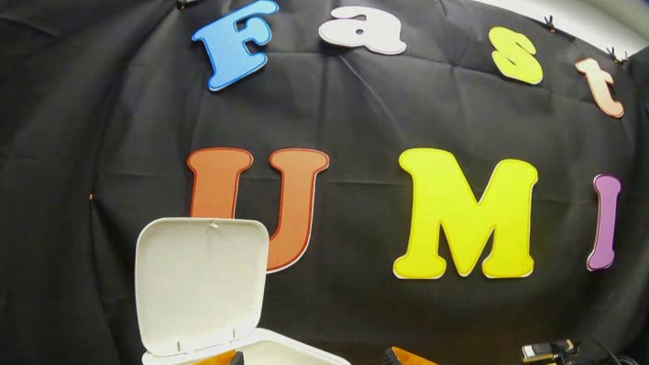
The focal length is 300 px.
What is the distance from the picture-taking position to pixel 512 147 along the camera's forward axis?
0.610 meters

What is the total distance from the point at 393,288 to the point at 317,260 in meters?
0.162

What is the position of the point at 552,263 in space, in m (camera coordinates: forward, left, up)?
(0.528, -0.558, -0.190)

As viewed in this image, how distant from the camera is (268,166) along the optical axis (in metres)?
0.594

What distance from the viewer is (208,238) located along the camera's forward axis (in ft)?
1.006

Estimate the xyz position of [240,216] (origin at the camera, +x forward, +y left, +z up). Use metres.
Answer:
(0.561, 0.167, -0.074)

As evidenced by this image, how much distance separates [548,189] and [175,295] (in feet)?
2.654

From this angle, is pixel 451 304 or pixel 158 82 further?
pixel 158 82

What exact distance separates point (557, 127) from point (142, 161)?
43.31 inches

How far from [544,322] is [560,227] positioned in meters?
0.274

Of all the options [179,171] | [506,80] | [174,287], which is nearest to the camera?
[174,287]

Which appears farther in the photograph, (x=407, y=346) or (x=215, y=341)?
(x=407, y=346)

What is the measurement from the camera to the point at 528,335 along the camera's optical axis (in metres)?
0.490

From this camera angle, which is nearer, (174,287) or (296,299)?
(174,287)

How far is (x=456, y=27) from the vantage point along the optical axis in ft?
2.411

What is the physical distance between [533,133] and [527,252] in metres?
0.358

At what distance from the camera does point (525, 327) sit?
49.4 centimetres

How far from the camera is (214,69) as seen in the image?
0.668 metres

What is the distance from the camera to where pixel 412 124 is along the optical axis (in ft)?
2.035

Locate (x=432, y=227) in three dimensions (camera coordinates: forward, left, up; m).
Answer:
(0.548, -0.215, -0.096)

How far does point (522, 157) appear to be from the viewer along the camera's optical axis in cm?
60.4

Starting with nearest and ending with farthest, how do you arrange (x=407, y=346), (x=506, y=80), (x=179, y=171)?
(x=407, y=346) → (x=179, y=171) → (x=506, y=80)

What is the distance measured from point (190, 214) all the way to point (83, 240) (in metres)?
0.292
